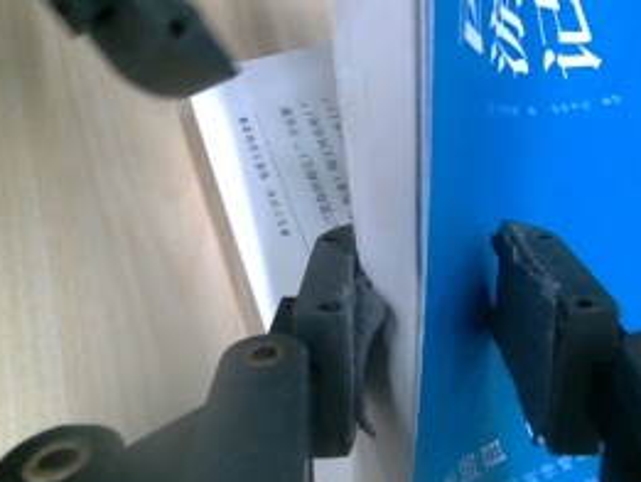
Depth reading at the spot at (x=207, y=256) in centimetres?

15.6 cm

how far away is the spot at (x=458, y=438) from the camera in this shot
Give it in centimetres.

9.4 cm

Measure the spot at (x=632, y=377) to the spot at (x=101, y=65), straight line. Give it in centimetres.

18.1 cm

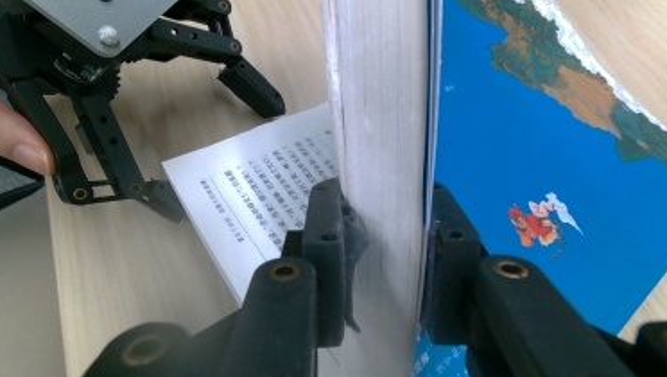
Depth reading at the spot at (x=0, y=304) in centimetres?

27.8 cm

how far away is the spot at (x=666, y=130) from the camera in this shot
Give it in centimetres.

24.8 cm

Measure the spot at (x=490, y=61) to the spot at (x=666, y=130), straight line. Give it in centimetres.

12.1 cm

